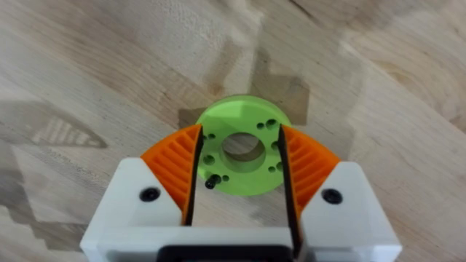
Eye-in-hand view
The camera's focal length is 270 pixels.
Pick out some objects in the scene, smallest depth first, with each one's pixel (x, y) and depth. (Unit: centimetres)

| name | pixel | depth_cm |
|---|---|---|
| black screw | [331, 196] | 9.6 |
| black screw | [151, 193] | 9.8 |
| black screw | [215, 179] | 23.2 |

